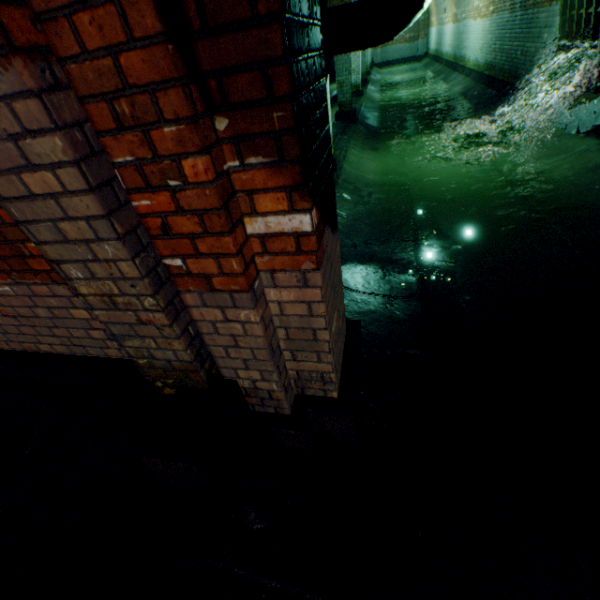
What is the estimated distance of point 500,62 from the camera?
9656mm

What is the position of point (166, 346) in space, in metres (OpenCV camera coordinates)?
(-0.69, 0.24, 1.56)

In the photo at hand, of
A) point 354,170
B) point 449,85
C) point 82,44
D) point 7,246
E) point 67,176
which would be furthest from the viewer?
point 449,85

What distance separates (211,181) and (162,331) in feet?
2.68

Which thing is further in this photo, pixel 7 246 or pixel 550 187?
pixel 550 187

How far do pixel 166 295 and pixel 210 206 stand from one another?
21.3 inches

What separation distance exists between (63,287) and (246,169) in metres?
1.37

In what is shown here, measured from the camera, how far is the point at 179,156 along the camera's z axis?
3.18ft

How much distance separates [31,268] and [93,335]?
0.53 metres

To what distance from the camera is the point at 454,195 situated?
17.5 feet

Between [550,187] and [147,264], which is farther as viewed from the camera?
[550,187]

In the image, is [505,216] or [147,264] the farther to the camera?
[505,216]

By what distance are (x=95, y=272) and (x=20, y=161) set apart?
452 mm

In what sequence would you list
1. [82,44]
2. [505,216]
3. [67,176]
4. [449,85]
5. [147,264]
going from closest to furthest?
[82,44] → [67,176] → [147,264] → [505,216] → [449,85]

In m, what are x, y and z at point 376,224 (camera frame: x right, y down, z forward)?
(1.16, -1.15, 4.57)

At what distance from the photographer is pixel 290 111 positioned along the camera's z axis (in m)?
0.96

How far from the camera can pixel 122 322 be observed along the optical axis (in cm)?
150

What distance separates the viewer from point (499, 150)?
634cm

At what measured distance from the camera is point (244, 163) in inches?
43.4

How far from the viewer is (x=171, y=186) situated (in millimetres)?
1046

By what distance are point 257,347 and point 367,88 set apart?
1797cm

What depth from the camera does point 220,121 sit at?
3.36ft

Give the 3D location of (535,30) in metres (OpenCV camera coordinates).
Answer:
(5.81, -6.64, 7.39)
